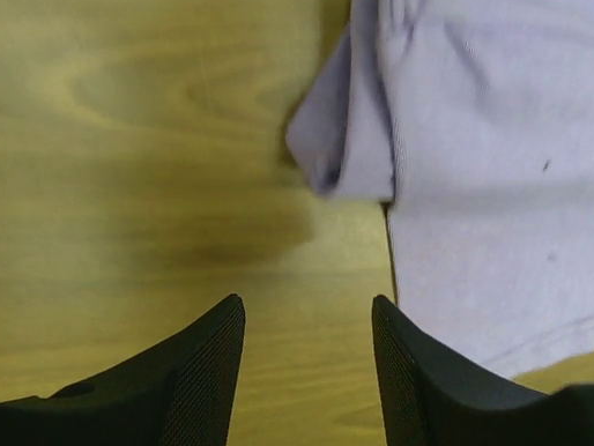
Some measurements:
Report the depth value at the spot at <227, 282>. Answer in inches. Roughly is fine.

7 inches

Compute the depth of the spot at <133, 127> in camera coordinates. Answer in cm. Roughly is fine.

15 centimeters

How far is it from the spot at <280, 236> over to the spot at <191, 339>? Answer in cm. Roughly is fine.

8 centimeters

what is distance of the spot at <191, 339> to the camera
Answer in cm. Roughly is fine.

10 centimeters

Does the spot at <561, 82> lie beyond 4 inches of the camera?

Yes

